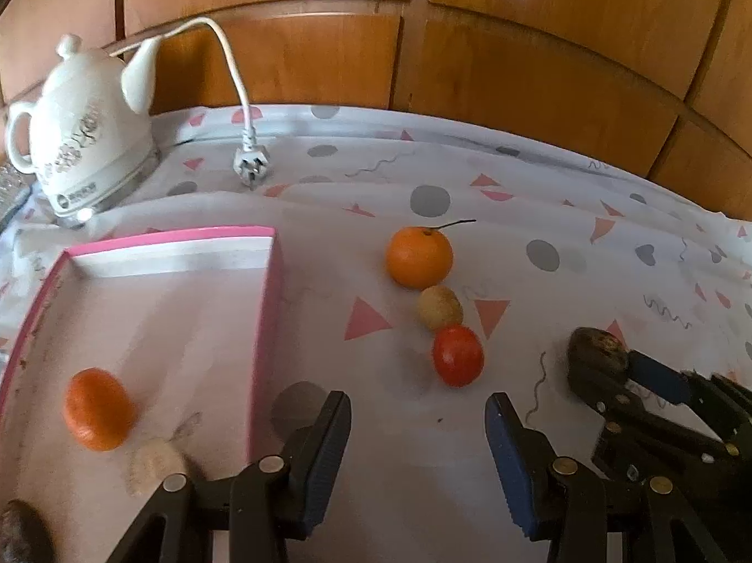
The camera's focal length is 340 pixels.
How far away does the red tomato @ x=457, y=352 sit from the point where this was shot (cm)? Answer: 15.9
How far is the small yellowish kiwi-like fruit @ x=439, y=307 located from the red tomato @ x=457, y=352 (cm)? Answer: 2.9
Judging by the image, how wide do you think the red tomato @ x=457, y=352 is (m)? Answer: 0.025
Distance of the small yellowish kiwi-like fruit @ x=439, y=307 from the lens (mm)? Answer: 177
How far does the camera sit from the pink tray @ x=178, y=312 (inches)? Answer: 6.4
